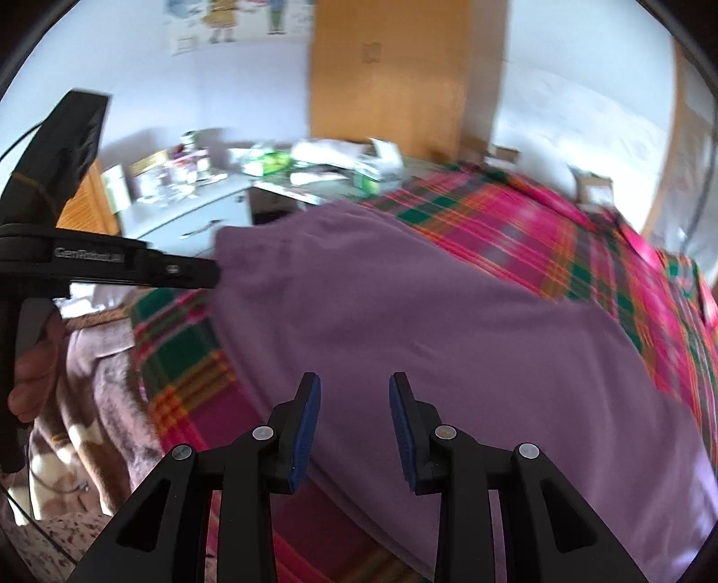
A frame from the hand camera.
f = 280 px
the spot at (x=438, y=343) camera depth:
16 cm.
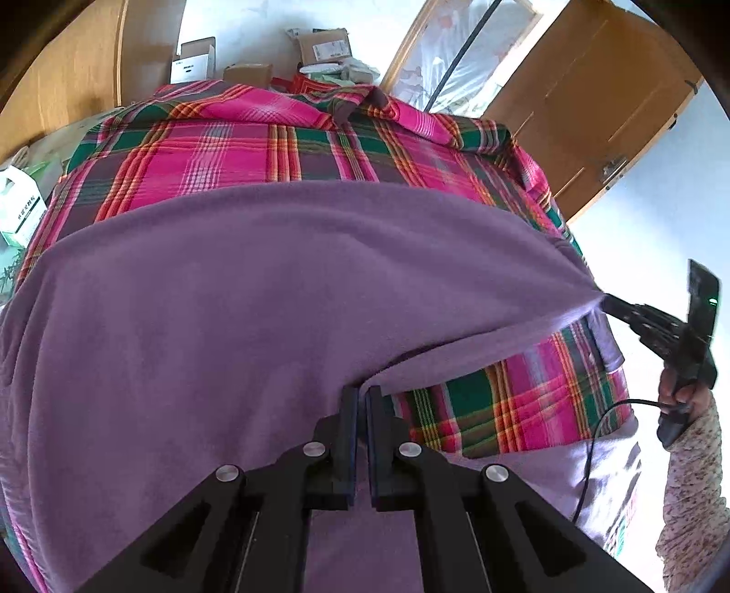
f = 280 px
the spot at (x=409, y=170) camera depth:
28 cm.
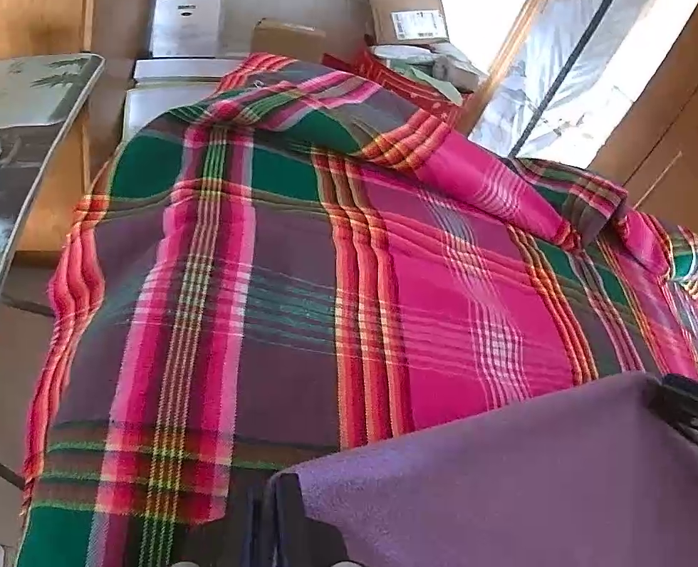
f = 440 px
the spot at (x=58, y=61) camera depth:
49 cm.
